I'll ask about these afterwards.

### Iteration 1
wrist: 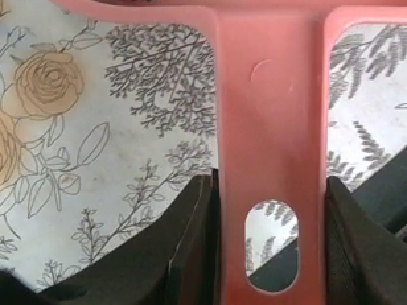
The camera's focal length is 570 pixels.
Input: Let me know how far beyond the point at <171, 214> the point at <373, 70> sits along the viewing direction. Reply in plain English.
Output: That's about 118 mm.

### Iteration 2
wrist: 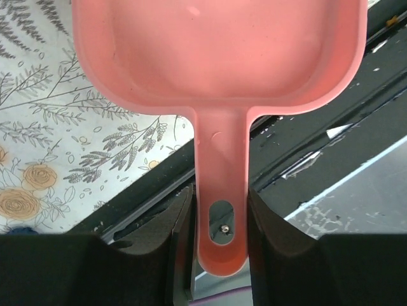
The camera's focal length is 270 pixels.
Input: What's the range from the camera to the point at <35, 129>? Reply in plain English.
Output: Maybe 242 mm.

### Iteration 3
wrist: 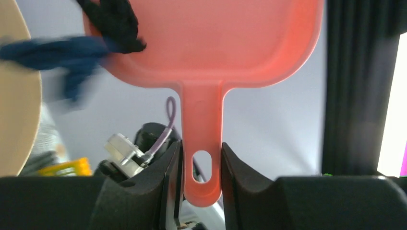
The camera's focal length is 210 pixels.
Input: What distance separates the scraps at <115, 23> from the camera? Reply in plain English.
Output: The scraps at <115, 23> sit about 115 mm away.
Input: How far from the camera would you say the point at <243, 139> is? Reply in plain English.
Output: About 829 mm.
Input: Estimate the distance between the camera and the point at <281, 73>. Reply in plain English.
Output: It's about 128 mm away.
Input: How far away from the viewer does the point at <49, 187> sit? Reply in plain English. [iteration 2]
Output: The camera is 271 mm from the point at <49, 187>.
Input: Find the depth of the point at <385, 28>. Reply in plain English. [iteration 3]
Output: The point at <385, 28> sits about 1341 mm away.
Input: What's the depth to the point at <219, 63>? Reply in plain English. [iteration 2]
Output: 156 mm, roughly.
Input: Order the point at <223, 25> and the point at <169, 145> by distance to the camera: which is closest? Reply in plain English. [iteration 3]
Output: The closer one is the point at <223, 25>.
